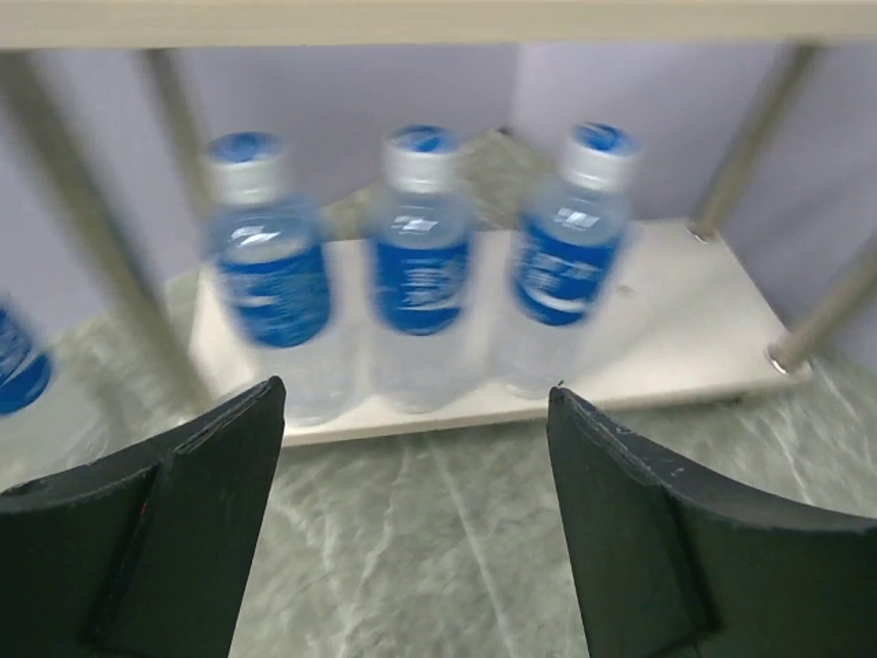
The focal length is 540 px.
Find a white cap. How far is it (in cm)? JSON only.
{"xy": [418, 151], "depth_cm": 24.6}
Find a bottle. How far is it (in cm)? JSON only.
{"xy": [266, 236], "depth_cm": 26.2}
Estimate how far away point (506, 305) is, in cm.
35.9
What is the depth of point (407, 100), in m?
0.626
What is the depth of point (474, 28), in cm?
17.9
